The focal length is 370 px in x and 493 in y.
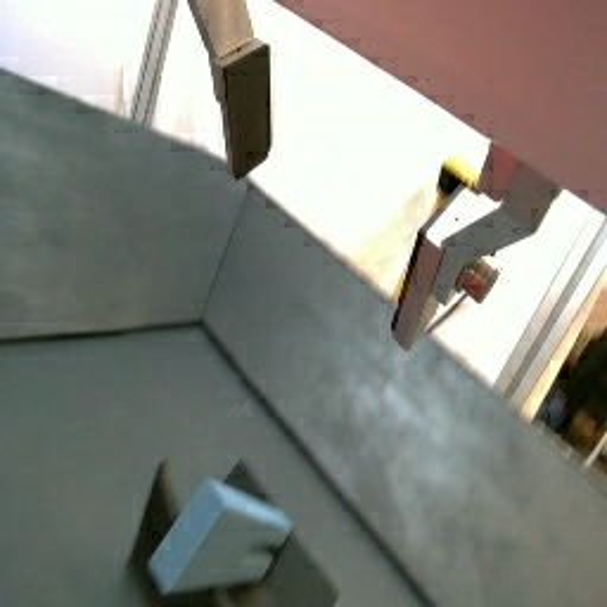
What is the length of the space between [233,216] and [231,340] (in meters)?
0.175

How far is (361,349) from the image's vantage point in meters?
0.499

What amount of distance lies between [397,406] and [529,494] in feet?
0.513

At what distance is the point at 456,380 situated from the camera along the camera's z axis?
0.469 m

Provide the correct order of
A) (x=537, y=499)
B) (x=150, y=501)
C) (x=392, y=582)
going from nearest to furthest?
1. (x=150, y=501)
2. (x=392, y=582)
3. (x=537, y=499)

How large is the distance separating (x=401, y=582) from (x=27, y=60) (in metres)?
1.011

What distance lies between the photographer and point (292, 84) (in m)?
0.728

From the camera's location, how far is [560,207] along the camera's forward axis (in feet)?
1.628

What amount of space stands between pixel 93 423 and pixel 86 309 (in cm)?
11.6

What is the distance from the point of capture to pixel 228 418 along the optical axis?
437mm

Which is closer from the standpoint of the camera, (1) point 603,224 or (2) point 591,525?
(2) point 591,525

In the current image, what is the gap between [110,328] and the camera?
432 mm

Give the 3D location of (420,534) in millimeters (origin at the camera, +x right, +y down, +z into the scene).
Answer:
(134, 185, 397)

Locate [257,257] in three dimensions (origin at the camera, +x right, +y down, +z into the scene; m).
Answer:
(-0.061, -0.057, 0.583)

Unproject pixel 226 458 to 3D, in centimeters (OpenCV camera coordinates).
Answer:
(-7.3, 12.0, 38.8)

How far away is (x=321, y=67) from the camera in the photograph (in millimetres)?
692

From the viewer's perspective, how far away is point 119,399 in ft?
1.229

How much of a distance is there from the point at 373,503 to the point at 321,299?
0.219 meters

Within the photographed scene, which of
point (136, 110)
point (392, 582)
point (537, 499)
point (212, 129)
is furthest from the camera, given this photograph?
point (136, 110)

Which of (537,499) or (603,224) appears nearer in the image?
(537,499)

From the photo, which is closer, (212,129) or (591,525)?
(591,525)

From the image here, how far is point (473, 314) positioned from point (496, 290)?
4.2 centimetres

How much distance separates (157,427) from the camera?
37.3 centimetres
